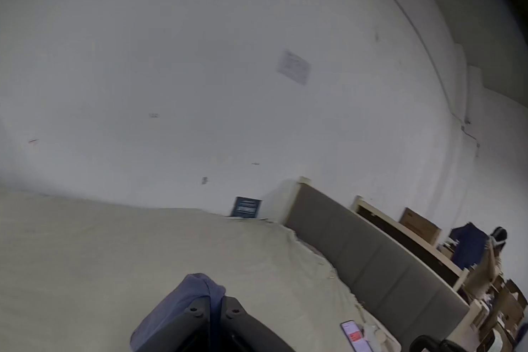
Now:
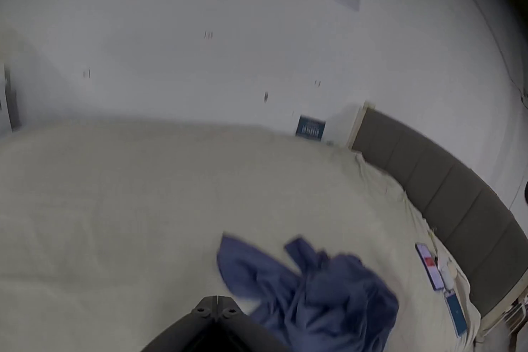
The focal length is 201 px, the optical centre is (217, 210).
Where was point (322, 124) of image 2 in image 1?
[258, 201]
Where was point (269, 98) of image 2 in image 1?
[207, 182]
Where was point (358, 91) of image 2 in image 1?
[294, 168]
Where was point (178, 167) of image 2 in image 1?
[119, 281]
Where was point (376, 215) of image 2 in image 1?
[302, 306]
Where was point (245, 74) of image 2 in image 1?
[185, 159]
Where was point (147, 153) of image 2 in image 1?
[90, 261]
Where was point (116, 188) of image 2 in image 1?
[67, 309]
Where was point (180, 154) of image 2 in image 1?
[120, 262]
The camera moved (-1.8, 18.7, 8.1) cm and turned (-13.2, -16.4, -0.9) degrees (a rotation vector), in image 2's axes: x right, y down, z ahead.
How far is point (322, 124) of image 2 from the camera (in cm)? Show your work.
In image 1: (258, 201)
Lens distortion: too large to triangulate
Depth by eye: about 101.0 cm
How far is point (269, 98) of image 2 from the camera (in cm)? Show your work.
In image 1: (207, 182)
Lens distortion: too large to triangulate
Depth by eye: about 93.1 cm
